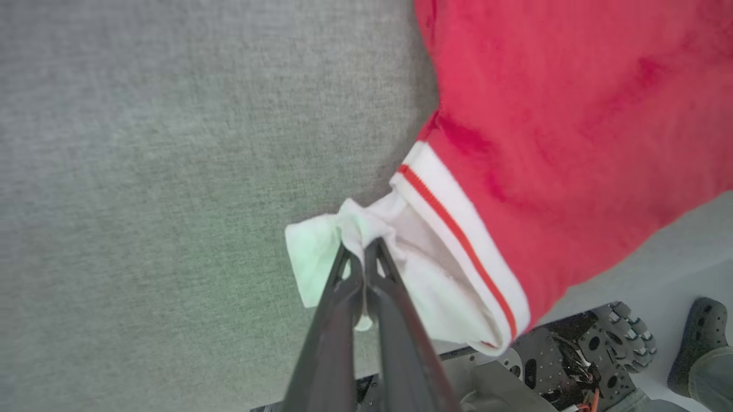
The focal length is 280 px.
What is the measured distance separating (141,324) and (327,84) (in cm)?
12.8

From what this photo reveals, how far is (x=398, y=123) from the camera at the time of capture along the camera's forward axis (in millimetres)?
120

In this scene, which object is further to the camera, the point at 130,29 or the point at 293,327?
the point at 293,327

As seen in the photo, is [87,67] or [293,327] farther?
[293,327]

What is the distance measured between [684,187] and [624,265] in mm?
57

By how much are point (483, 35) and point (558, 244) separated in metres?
0.110

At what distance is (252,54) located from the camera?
0.346 ft

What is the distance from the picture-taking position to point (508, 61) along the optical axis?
0.396 feet

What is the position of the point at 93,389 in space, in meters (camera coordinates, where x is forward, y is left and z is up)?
(0.121, 0.125, -0.089)

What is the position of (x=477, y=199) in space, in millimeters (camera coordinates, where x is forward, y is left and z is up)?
(128, -50, -2)

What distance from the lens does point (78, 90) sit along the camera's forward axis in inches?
3.82

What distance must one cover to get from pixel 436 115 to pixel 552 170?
0.067 metres

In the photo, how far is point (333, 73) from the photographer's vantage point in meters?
0.111

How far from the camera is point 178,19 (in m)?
0.100

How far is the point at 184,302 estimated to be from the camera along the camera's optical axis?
119 millimetres

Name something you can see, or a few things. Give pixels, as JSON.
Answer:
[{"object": "grey shoe", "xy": [704, 343]}]

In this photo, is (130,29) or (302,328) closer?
(130,29)

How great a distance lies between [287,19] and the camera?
105mm
